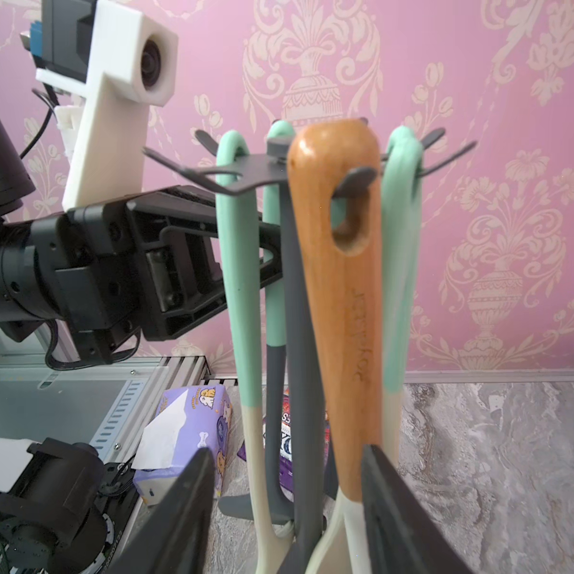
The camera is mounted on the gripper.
distance gripper fingertips→the tissue pack at column 209, row 409? -> The gap is 0.400 m.
distance gripper fingertips→the wooden handle? -> The gap is 0.082 m.
